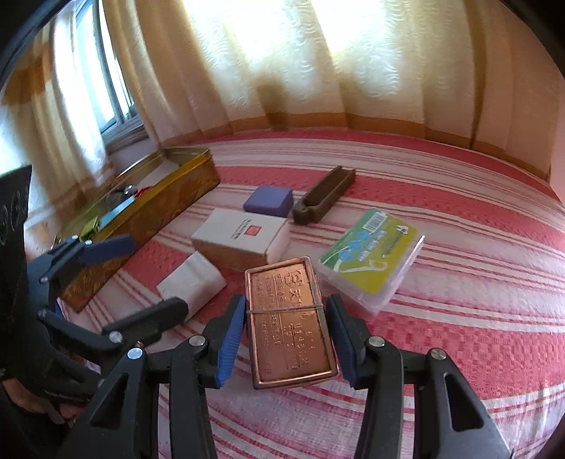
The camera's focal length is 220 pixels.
the point at [244, 164] to the flat copper-coloured metal tin near [291, 321] dist: 28.7 centimetres
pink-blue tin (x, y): Not in the image
